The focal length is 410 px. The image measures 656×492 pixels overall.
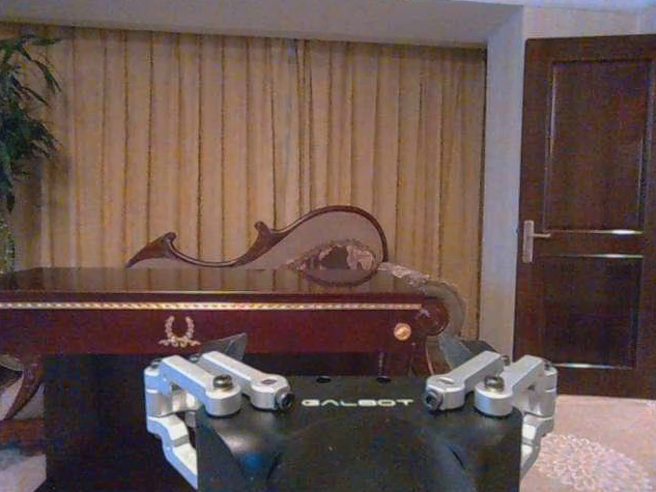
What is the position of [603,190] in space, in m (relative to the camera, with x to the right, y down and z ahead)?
(1.496, -0.304, 2.198)

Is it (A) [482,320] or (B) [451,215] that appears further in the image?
(B) [451,215]

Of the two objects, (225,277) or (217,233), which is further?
(217,233)

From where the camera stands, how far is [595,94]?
219.1 centimetres

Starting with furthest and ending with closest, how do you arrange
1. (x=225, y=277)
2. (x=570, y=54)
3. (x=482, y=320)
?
1. (x=482, y=320)
2. (x=570, y=54)
3. (x=225, y=277)

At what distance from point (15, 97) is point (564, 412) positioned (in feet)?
11.357

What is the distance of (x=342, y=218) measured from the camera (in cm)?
254.5

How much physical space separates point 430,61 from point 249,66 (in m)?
1.372

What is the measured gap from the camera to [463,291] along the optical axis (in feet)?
10.426

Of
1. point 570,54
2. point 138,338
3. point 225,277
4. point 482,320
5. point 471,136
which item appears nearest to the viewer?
point 138,338

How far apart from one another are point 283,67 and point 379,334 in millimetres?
2560

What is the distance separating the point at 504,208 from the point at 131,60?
2.753m

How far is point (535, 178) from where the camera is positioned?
2234 millimetres

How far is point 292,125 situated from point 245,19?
0.756m

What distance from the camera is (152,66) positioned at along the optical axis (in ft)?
9.481

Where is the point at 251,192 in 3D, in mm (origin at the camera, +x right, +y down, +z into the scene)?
(-566, -398, 2997)

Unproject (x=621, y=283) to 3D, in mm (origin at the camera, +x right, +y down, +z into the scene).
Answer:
(1605, 204, 2213)

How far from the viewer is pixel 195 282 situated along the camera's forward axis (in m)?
1.086

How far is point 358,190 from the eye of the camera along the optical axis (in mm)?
3098

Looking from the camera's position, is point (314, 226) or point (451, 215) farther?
point (451, 215)

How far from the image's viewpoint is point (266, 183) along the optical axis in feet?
9.844

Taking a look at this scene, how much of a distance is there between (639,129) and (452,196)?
1237 mm

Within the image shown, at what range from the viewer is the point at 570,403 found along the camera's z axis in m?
2.132
